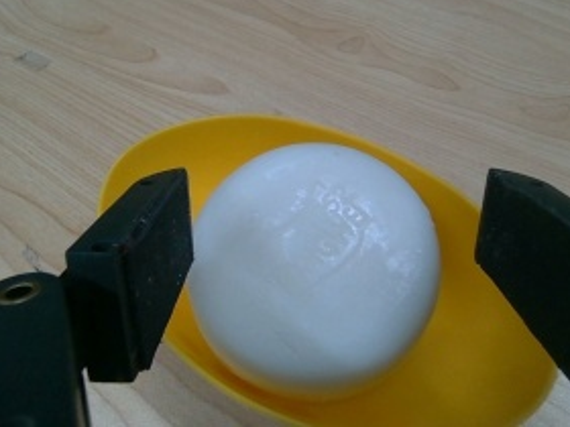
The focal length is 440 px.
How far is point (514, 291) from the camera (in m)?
0.087
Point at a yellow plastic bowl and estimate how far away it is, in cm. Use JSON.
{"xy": [471, 379], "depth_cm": 10.7}
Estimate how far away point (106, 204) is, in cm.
11.6
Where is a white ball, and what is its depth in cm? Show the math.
Pixel: (316, 275)
Edge pixels: (314, 145), (314, 395)
Span in pixels = 395 - 145 = 250 px
Physical span ≈ 6.3 cm
Depth = focal length · physical span / span in pixels = 440 · 6.3 / 250 = 11.1 cm
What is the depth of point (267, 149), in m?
0.142
